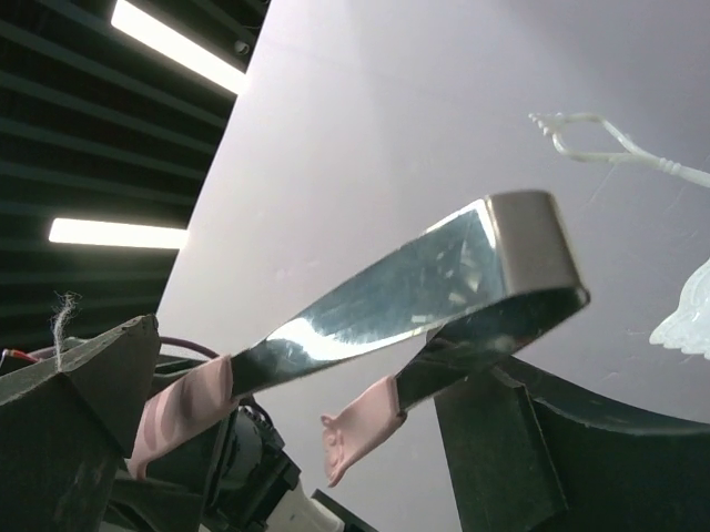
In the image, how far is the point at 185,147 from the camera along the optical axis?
2.641 metres

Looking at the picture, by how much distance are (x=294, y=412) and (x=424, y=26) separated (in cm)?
65.9

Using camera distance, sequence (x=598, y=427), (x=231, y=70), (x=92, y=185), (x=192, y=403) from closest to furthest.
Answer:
(x=598, y=427) → (x=192, y=403) → (x=92, y=185) → (x=231, y=70)

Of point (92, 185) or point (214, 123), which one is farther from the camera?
point (214, 123)

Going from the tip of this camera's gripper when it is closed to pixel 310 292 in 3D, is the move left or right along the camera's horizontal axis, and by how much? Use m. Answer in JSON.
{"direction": "left", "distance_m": 0.058}

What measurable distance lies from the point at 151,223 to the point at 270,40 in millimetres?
2153

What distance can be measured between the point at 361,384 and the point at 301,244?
255 mm

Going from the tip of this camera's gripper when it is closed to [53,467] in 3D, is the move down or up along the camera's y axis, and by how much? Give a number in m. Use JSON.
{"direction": "down", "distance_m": 0.019}

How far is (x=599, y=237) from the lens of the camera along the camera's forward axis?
65.1 centimetres

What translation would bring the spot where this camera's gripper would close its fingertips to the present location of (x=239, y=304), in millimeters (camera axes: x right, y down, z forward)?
(-196, 52, 732)

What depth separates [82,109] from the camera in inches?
78.41

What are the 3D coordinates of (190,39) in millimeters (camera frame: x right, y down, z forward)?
(-789, -1085, 2236)

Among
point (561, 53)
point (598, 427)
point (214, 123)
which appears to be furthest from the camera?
point (214, 123)

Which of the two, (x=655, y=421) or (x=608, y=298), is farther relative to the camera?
(x=608, y=298)

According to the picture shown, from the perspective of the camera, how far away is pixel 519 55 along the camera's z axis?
26.93 inches

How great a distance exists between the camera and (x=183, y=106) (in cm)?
248.0

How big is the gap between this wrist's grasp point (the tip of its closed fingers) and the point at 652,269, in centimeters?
62.0

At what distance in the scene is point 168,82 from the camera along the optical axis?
231.4 cm

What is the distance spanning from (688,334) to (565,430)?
21.7 cm

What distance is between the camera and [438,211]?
732mm

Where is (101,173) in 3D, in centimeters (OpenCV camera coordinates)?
(-123.9, -45.3, 224.6)

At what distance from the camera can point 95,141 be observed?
2139 millimetres

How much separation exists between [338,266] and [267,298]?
15.2cm

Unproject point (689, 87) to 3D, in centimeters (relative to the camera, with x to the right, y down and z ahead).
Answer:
(40.0, -21.6, 61.2)

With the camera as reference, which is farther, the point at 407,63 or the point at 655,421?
the point at 407,63

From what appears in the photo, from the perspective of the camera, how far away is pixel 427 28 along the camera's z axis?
73.4cm

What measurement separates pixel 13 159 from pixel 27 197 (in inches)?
7.76
